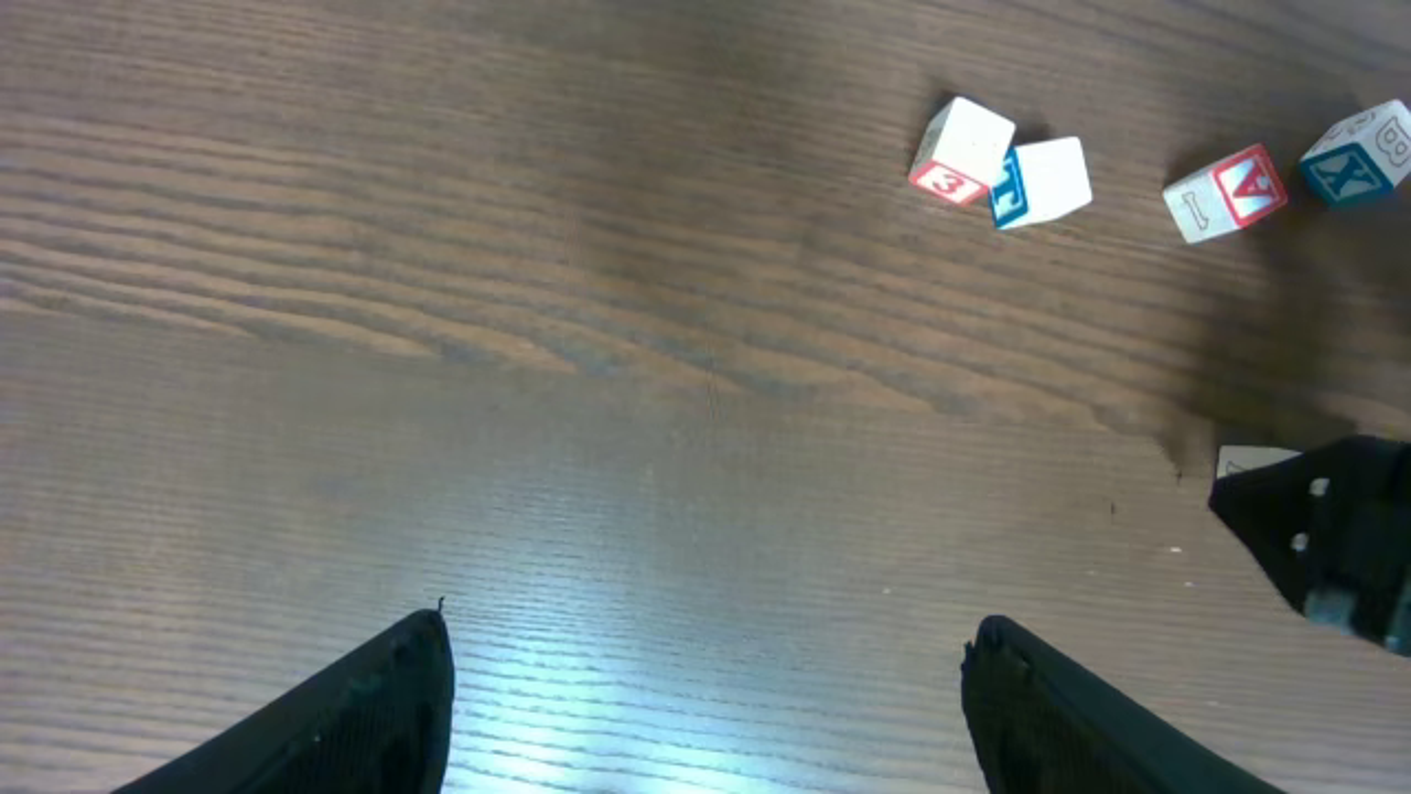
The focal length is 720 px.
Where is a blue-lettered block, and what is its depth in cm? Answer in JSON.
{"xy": [1345, 177], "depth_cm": 33.8}
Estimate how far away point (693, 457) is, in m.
0.315
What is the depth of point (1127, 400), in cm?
33.9
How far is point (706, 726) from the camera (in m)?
0.312
